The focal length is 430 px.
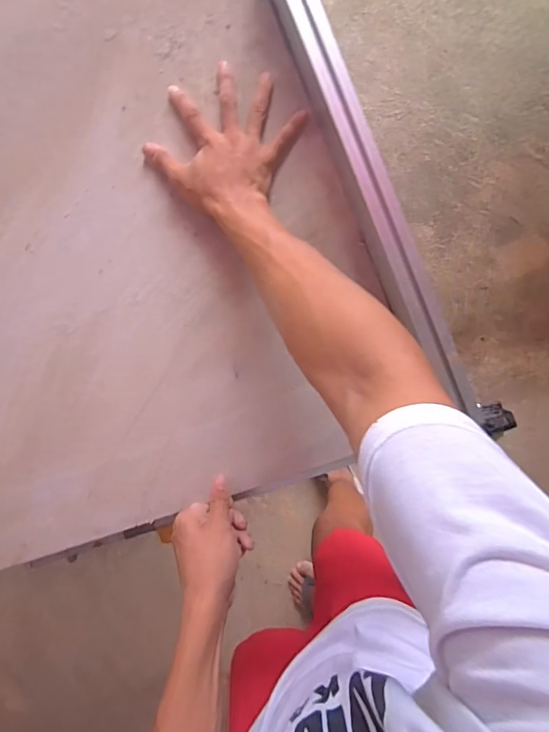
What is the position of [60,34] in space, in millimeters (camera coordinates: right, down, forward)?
(-269, -417, 471)

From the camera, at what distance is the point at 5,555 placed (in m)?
0.548

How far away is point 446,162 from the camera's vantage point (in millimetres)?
1345

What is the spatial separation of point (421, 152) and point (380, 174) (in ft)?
3.554

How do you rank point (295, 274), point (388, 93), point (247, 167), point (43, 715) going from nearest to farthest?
1. point (295, 274)
2. point (247, 167)
3. point (388, 93)
4. point (43, 715)

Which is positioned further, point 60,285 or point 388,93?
point 388,93

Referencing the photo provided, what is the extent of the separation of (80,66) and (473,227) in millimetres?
1240

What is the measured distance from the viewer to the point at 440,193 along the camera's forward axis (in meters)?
1.362

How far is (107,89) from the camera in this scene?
1.574ft

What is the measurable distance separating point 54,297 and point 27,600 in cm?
141.1

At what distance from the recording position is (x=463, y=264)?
1.369 metres

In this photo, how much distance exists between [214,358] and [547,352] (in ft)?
4.125

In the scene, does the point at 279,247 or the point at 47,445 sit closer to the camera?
the point at 279,247

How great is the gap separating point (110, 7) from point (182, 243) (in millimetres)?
312

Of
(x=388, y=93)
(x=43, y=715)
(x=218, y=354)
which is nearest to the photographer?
(x=218, y=354)

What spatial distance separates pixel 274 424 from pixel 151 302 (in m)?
0.207

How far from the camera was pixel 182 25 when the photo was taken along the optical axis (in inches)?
18.86

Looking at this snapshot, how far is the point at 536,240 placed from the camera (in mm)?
1373

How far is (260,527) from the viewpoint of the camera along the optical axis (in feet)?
4.619

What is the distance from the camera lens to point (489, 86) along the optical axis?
1336 mm

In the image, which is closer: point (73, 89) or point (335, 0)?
point (73, 89)

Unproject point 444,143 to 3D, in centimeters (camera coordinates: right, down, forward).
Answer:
(52.1, -70.0, 133.5)

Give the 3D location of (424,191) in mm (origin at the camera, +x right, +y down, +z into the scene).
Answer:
(464, -560, 1367)
